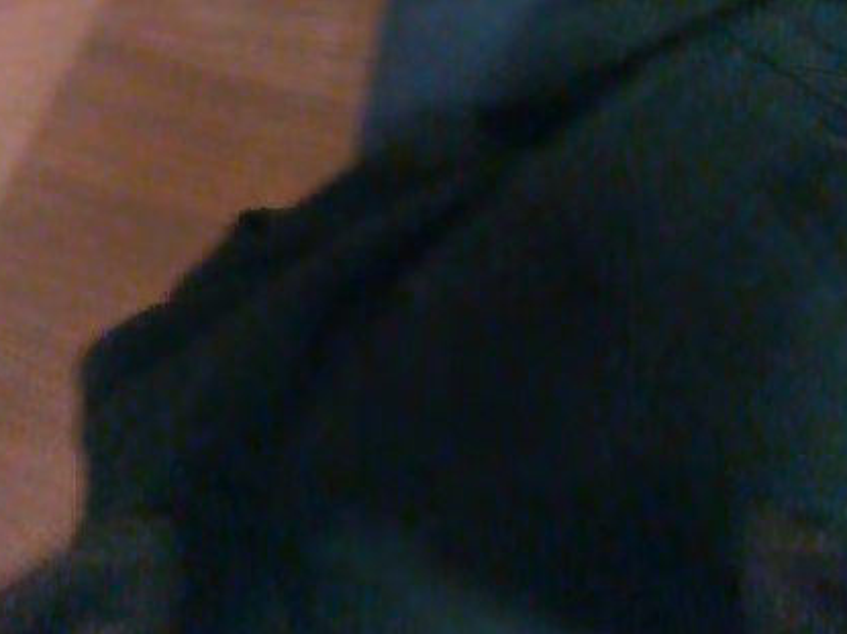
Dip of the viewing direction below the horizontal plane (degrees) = 63
